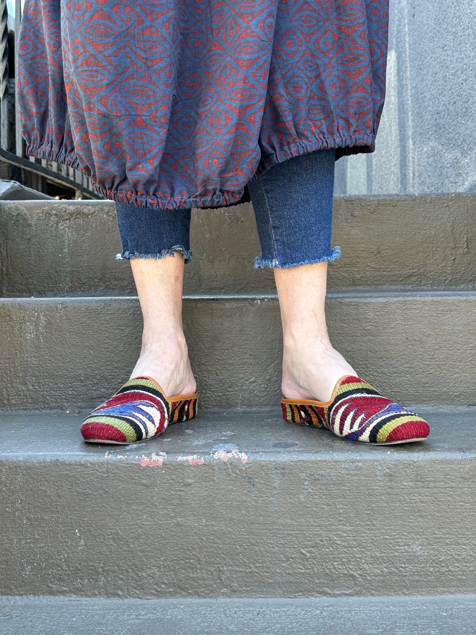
* **the kilim mule shoe at 358,415 z distance from camera:** 1084mm
* **pixel 158,232 or pixel 218,106 farther away:** Pixel 158,232
* **sensor-to-cropped jeans at 273,209 distance:** 1156mm
